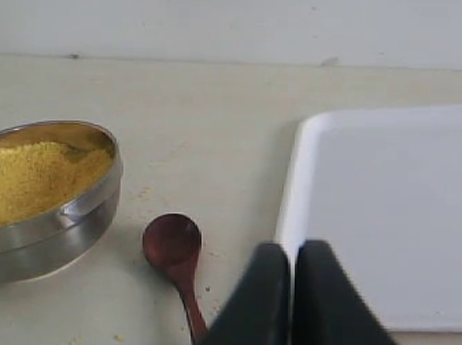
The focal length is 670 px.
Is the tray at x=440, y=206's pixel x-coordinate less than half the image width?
No
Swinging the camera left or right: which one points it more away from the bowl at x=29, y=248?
Right
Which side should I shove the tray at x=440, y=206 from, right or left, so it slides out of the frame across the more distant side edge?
Right
